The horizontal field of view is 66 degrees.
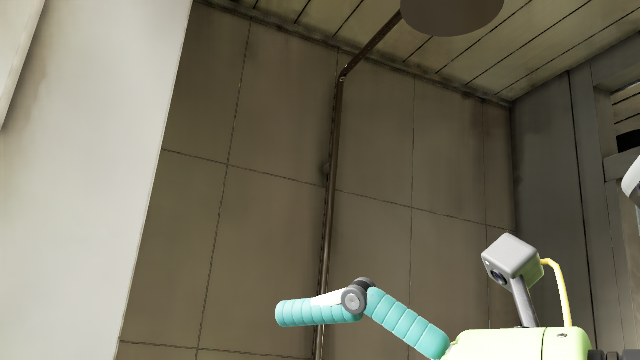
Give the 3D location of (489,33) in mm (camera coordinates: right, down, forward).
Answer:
(494, -427, 1442)

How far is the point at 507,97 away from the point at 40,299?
1622mm

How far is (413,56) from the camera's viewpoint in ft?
5.180

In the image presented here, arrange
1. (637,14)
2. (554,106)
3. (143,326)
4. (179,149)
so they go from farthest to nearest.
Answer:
(554,106)
(637,14)
(179,149)
(143,326)

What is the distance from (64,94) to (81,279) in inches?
8.71

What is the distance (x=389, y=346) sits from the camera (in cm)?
131.8

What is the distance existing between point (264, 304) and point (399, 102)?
2.514 ft

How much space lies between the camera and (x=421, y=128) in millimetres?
1582

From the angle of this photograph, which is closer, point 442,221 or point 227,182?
point 227,182

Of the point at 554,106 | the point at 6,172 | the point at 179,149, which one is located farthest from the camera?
the point at 554,106

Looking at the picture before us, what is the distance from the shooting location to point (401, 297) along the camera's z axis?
137.5 cm

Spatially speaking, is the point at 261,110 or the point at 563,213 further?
the point at 563,213

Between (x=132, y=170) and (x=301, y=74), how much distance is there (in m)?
0.917

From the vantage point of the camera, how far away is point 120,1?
2.149ft

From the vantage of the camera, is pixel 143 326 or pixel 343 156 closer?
pixel 143 326

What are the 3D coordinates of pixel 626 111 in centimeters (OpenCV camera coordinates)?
(110.1, -24.6, 177.9)

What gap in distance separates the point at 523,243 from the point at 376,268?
43.81 inches

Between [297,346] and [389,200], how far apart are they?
49.4 cm

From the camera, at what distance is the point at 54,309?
52.5cm

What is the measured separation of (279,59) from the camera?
4.699ft

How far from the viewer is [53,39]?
0.605 meters

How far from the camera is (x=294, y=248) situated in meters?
1.285

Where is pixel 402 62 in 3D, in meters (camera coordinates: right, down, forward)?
(0.268, -0.382, 1.608)
